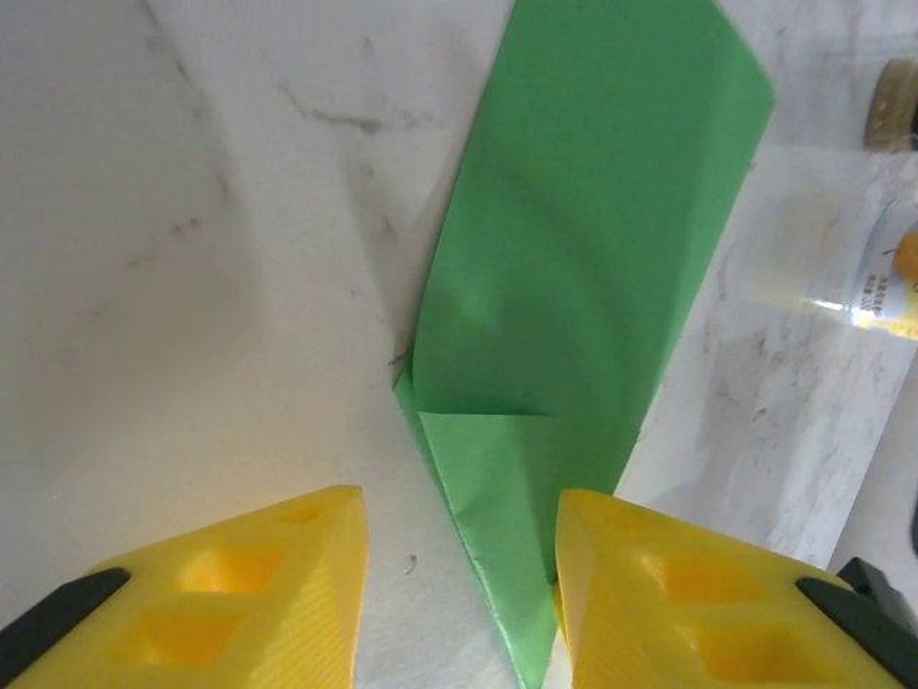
The paper at pixel <623, 115> sits 9.1 cm from the gripper's fingertips.
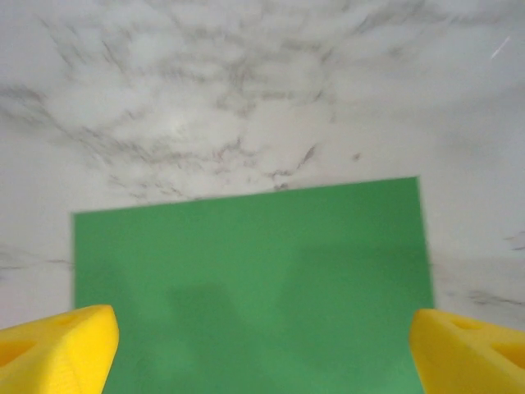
The paper at pixel <281, 291> sits 6.9 cm from the gripper's fingertips.
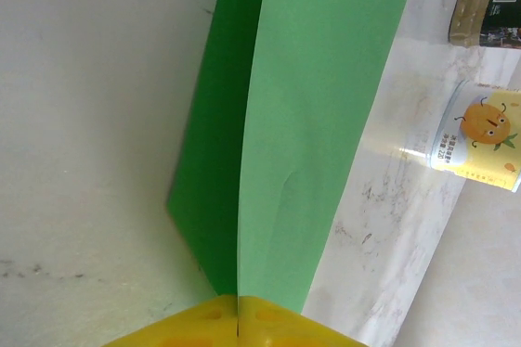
The paper at pixel <325, 34> sits 8.6 cm from the gripper's fingertips.
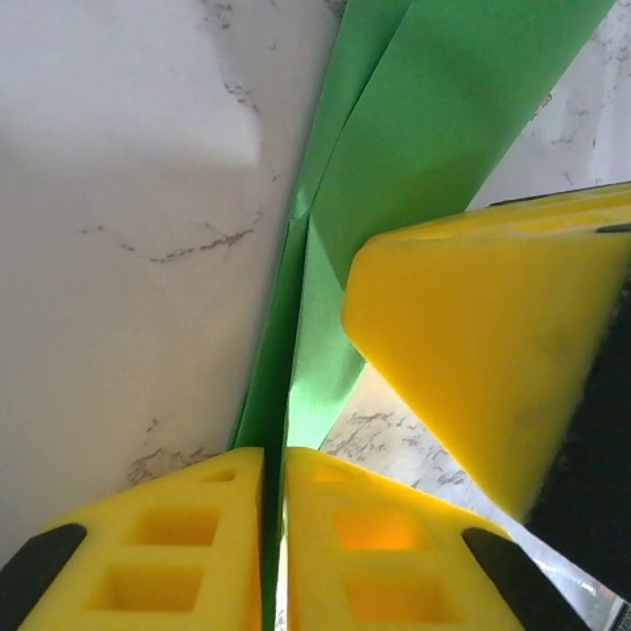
The green paper at pixel <435, 84> sits 7.9 cm from the gripper's fingertips.
